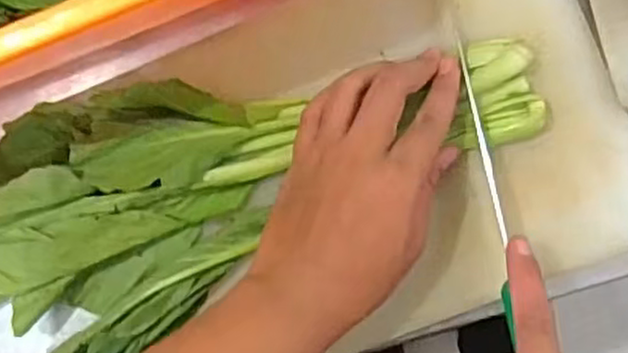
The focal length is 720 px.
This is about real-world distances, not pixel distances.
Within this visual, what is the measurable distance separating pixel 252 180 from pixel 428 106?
12.1cm

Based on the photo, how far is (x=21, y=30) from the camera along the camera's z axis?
335 mm

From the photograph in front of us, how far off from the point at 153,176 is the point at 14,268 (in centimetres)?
11.7

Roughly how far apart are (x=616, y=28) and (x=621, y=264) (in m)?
0.15

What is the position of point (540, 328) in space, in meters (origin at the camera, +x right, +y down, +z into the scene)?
(0.124, 0.083, 0.400)

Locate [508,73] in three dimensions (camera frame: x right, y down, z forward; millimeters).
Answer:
(118, -63, 440)

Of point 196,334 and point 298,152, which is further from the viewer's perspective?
point 298,152

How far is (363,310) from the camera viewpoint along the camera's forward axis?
0.41 metres

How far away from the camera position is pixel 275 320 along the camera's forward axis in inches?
15.19

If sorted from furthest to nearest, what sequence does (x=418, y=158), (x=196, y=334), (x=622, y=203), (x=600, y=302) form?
(x=600, y=302) → (x=622, y=203) → (x=418, y=158) → (x=196, y=334)

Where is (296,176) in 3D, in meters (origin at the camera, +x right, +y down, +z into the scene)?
(-0.011, 0.000, 0.439)

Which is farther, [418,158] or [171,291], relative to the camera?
[171,291]

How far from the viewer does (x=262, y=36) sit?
1.571ft

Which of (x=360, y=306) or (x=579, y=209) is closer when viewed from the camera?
(x=360, y=306)

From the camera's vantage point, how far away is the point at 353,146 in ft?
1.35

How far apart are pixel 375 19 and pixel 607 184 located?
0.588 feet

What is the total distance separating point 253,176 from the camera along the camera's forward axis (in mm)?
462

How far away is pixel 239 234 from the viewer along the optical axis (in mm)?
461

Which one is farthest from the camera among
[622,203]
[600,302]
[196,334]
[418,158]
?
[600,302]

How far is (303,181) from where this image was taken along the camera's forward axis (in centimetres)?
43.0

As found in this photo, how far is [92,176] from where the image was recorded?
1.464 ft

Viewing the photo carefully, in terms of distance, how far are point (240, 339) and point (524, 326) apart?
15.8 cm
